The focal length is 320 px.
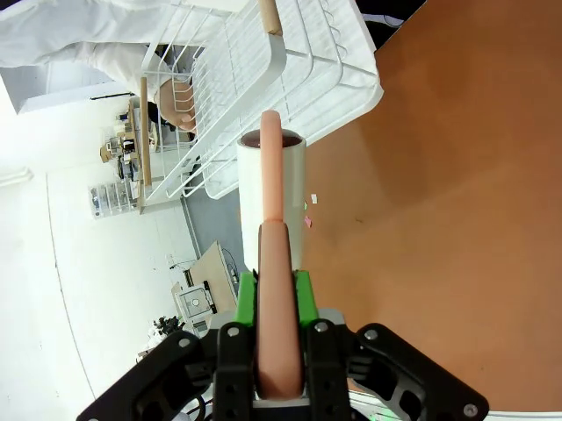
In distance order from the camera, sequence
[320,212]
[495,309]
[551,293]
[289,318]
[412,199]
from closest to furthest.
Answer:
[289,318] < [551,293] < [495,309] < [412,199] < [320,212]

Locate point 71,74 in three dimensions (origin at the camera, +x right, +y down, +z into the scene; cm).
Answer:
(-307.9, -207.3, 361.9)

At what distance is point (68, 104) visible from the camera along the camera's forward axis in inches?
148.04

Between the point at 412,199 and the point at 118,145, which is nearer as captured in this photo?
the point at 412,199

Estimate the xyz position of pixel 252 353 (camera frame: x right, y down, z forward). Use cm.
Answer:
(-1.0, 4.8, 10.4)

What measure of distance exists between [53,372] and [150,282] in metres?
2.348

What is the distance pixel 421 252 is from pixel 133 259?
5.224m

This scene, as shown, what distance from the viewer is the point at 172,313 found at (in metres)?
4.906

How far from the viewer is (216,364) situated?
0.102 metres

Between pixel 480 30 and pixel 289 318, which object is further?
pixel 480 30

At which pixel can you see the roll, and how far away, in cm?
(250,195), 18.9 cm

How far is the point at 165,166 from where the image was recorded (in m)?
4.453

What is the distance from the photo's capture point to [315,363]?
0.308ft

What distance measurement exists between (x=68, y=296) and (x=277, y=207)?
5431 mm

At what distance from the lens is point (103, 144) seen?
191.53 inches

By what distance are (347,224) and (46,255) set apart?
212.53 inches

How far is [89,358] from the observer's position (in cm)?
402.4

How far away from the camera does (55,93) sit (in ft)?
11.691
